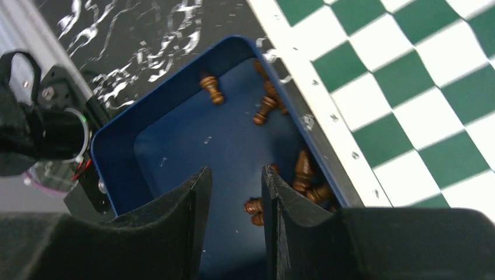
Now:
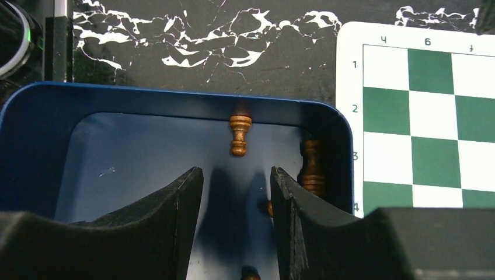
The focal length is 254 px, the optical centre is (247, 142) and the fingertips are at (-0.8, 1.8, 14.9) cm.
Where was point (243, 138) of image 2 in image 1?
[216, 90]
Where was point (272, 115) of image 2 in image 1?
[223, 63]
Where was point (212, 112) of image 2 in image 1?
[191, 89]
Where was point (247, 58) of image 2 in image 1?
[191, 40]
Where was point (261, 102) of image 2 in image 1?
[208, 60]
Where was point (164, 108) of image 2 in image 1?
[167, 105]
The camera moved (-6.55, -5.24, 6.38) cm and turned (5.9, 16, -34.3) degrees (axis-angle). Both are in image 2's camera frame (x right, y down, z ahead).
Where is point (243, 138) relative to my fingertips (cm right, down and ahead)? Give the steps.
In image 1: (216, 90)
Lens distortion: small
Corrected for the turn = (216, 90) rotated by (-5.9, -16, 34.3) degrees = (175, 83)
Shift in x = 175 - 243 = -68 px
Pixels from centre = 175 - 247 = -72 px
Depth = (focal length * move right - pixels from centre * move ahead) / shift = (254 * (-6.55) - (-72) * 6.38) / (-68) = (-1663.7 - (-459.36)) / (-68) = -1204.34 / (-68) = 17.7 cm
Right of the camera = (x - centre x) * depth / focal length = (243 - 247) * 17.7 / 254 = -0.3 cm
Down from the camera = (y - centre y) * depth / focal length = (138 - 142) * 17.7 / 254 = -0.3 cm
From the fingertips = (right, down, depth) - fingertips = (-0.3, -0.3, 17.7) - (-0.8, 1.8, 14.9) = (0.5, -2.1, 2.8) cm
If I closed now, would that point be between the fingertips? no
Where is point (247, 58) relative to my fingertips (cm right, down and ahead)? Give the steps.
In image 1: (191, 40)
Lens distortion: small
Corrected for the turn = (191, 40) rotated by (-5.9, -16, 34.3) degrees = (183, 27)
Shift in x = 183 - 247 = -64 px
Pixels from centre = 183 - 247 = -64 px
Depth = (focal length * move right - pixels from centre * move ahead) / shift = (254 * (-6.55) - (-64) * 6.38) / (-64) = (-1663.7 - (-408.32)) / (-64) = -1255.38 / (-64) = 19.6 cm
Right of the camera = (x - centre x) * depth / focal length = (247 - 247) * 19.6 / 254 = 0.0 cm
Down from the camera = (y - centre y) * depth / focal length = (58 - 142) * 19.6 / 254 = -6.5 cm
From the fingertips = (right, down, depth) - fingertips = (0.0, -6.5, 19.6) - (-0.8, 1.8, 14.9) = (0.8, -8.3, 4.7) cm
If I closed now, would that point be between the fingertips? no
